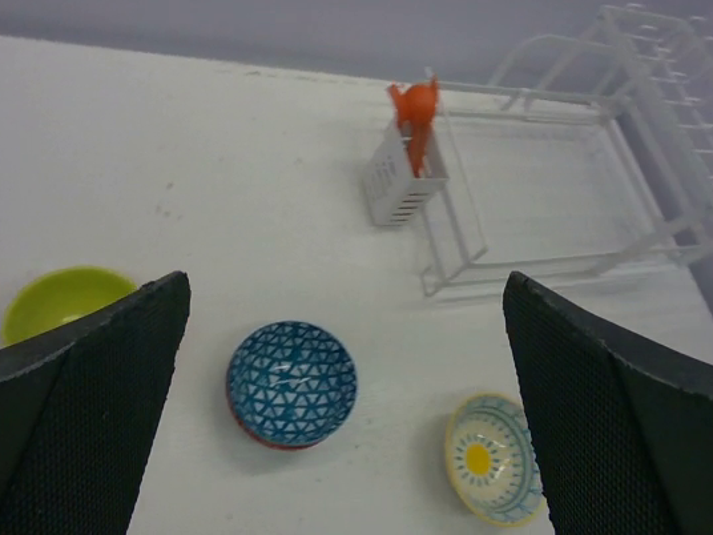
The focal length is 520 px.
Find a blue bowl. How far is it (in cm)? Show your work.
Position in the image: (290, 371)
Edge pixels: (226, 385), (355, 385)
Size in pixels = 355 − 226 = 129 px
True size ≈ 11.7 cm
Depth = focal length × true size / size in pixels = 520 × 11.7 / 129 = 47.2 cm
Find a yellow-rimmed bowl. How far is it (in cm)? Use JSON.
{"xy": [491, 467], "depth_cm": 55.3}
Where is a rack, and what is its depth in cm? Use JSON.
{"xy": [643, 81], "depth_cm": 61.0}
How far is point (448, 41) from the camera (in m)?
0.798
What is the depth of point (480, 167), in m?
0.772
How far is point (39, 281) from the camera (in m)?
0.434
